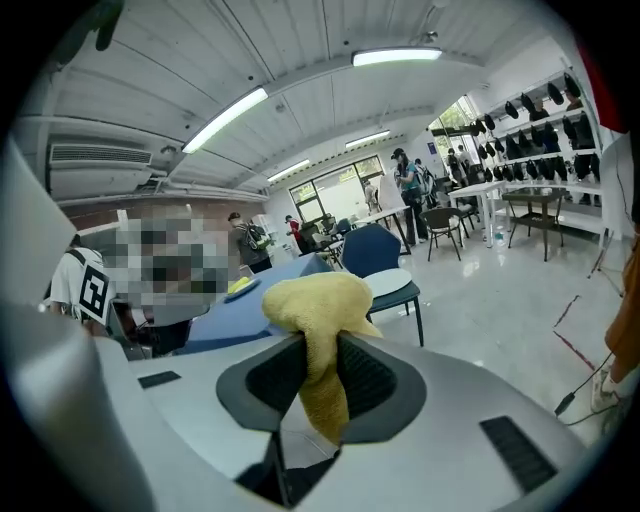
**Find the distance between the cloth at pixel 314,329 and the camera. Report lengths in centimetres. Tell me briefly.**
Estimated at 9.8cm.

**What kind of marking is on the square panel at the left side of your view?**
A black and white block pattern, like a fiducial marker

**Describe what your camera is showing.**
My gripper is holding a fuzzy yellow cloth in a bright white room where several people are standing among tables and chairs.

**depth of the chair at pixel 370,248
Report lengths in centimetres. Tell me briefly.**
Roughly 115.9cm from the viewpoint.

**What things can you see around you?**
I can see a yellow cloth in my gripper, chairs, tables, people, shelves with dark items hanging on them, and ceiling lights.

